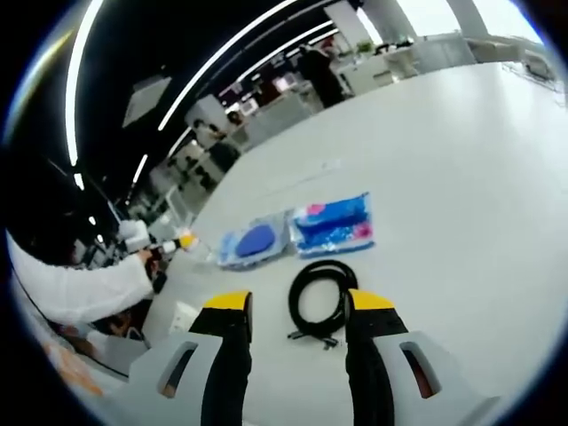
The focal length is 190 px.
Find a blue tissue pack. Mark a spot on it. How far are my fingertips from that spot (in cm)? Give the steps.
Where the fingertips would meet: at (309, 284), depth ≈ 12.8 cm
Blue tissue pack: at (332, 228), depth ≈ 29.2 cm
Forward = object depth − fingertip depth = 29.2 − 12.8 = 16.4 cm
Right of the fingertips ≈ 4.9 cm
Down from the fingertips ≈ -2.3 cm
Straight-line distance = √(forward² + right² + down²) = √(16.4² + 4.9² + (-2.3)²) = 17.3 cm
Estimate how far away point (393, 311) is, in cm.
7.4
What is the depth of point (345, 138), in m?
0.52
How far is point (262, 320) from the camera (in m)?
0.25
